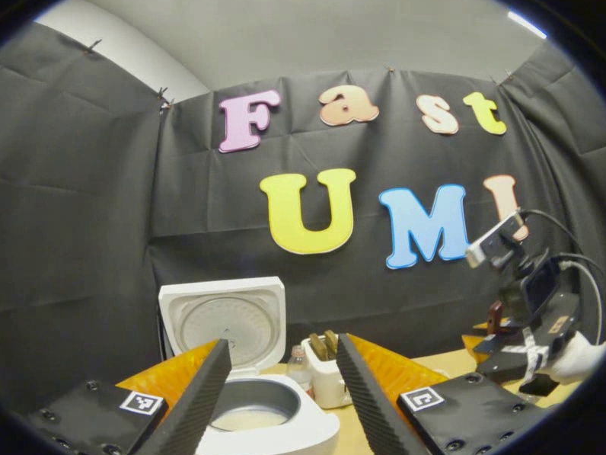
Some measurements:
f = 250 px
The distance between the lens and the spot at <334, 280> is 33.8 inches.
The image puts the spot at <150, 232> at a depth of 37.3 inches.
The image puts the spot at <435, 125> at a depth of 35.5 inches.
